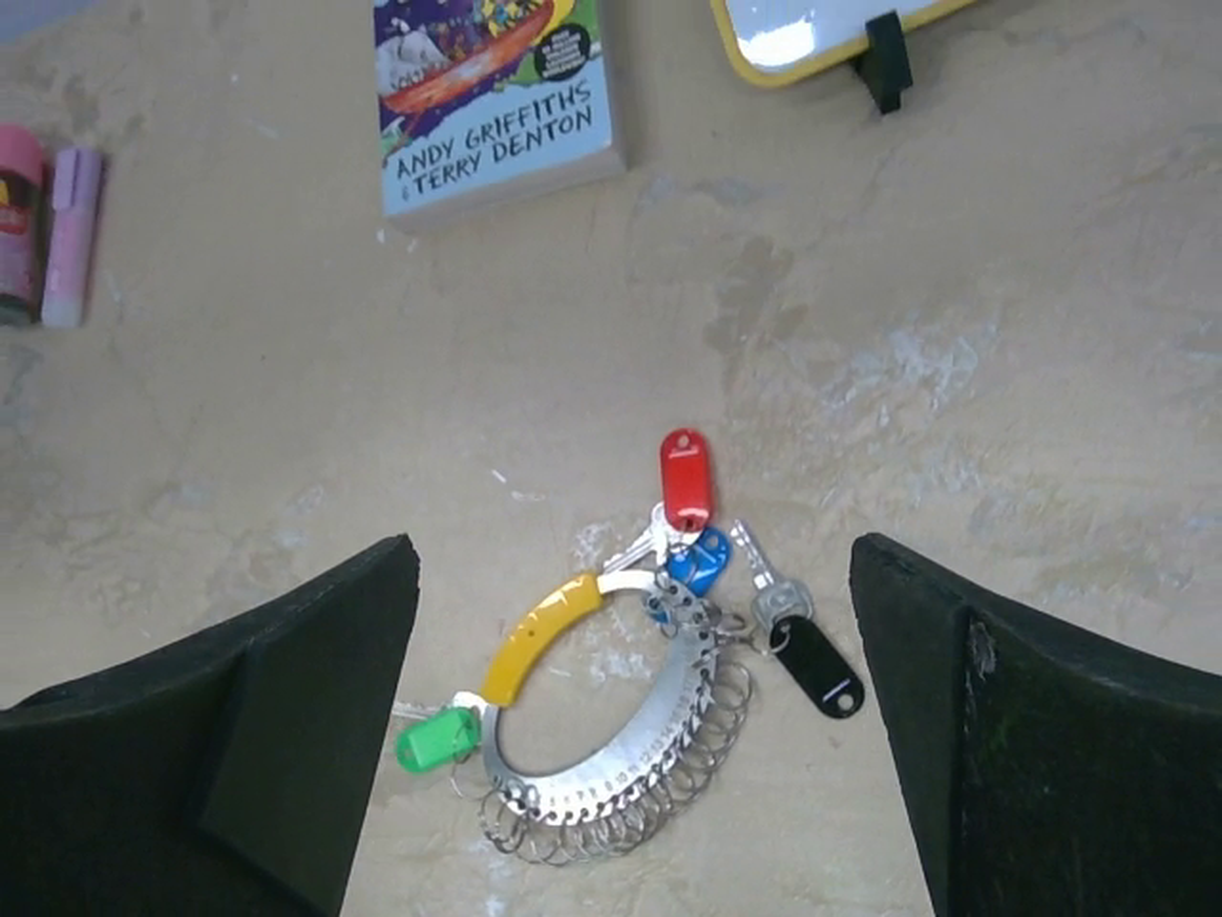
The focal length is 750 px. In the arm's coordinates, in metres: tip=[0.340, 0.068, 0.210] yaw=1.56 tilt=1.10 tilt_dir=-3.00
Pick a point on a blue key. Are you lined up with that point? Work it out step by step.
Blue key: at (697, 564)
Going straight down, the gripper lands at: (747, 583)
Error right in the picture ≈ -0.021 m
Error up in the picture ≈ 0.009 m
Picture right, in the arm's axes = (cos(yaw), sin(yaw)) = (cos(1.56), sin(1.56)) = (0.011, 1.000)
Picture up, in the arm's axes = (-sin(yaw), cos(yaw)) = (-1.000, 0.011)
Move = error right × picture right + error up × picture up = -0.021 × (0.011, 1.000) + 0.009 × (-1.000, 0.011) = (-0.009, -0.021) m
New position = tip + move = (0.340, 0.068) + (-0.009, -0.021) = (0.331, 0.047) m
Length of the move = √((-0.009)² + (-0.021)²) = 0.023 m
Lined up (within 0.02 m)? 0.023 ≥ 0.02, so no
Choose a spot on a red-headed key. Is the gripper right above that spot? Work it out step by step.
Red-headed key: at (684, 449)
Going straight down, the gripper lands at: (747, 583)
Error right in the picture ≈ -0.026 m
Error up in the picture ≈ 0.061 m
Picture right, in the arm's axes = (cos(yaw), sin(yaw)) = (cos(1.56), sin(1.56)) = (0.011, 1.000)
Picture up, in the arm's axes = (-sin(yaw), cos(yaw)) = (-1.000, 0.011)
Move = error right × picture right + error up × picture up = -0.026 × (0.011, 1.000) + 0.061 × (-1.000, 0.011) = (-0.061, -0.025) m
New position = tip + move = (0.340, 0.068) + (-0.061, -0.025) = (0.279, 0.043) m
Length of the move = √((-0.061)² + (-0.025)²) = 0.066 m
Lined up (within 0.02 m)? 0.066 ≥ 0.02, so no
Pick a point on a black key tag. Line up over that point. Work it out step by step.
Black key tag: at (799, 644)
Going straight down, the gripper lands at: (747, 583)
Error right in the picture ≈ 0.022 m
Error up in the picture ≈ -0.027 m
Picture right, in the arm's axes = (cos(yaw), sin(yaw)) = (cos(1.56), sin(1.56)) = (0.011, 1.000)
Picture up, in the arm's axes = (-sin(yaw), cos(yaw)) = (-1.000, 0.011)
Move = error right × picture right + error up × picture up = 0.022 × (0.011, 1.000) + (-0.027) × (-1.000, 0.011) = (0.027, 0.022) m
New position = tip + move = (0.340, 0.068) + (0.027, 0.022) = (0.367, 0.090) m
Length of the move = √(0.027² + 0.022²) = 0.035 m
Lined up before moving (within 0.02 m)? 0.035 ≥ 0.02, so no
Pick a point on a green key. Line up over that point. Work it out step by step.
Green key: at (447, 736)
Going straight down, the gripper lands at: (747, 583)
Error right in the picture ≈ -0.143 m
Error up in the picture ≈ -0.071 m
Picture right, in the arm's axes = (cos(yaw), sin(yaw)) = (cos(1.56), sin(1.56)) = (0.011, 1.000)
Picture up, in the arm's axes = (-sin(yaw), cos(yaw)) = (-1.000, 0.011)
Move = error right × picture right + error up × picture up = -0.143 × (0.011, 1.000) + (-0.071) × (-1.000, 0.011) = (0.069, -0.144) m
New position = tip + move = (0.340, 0.068) + (0.069, -0.144) = (0.409, -0.076) m
Length of the move = √(0.069² + (-0.144)²) = 0.160 m
Lined up before moving (within 0.02 m)? 0.160 ≥ 0.02, so no
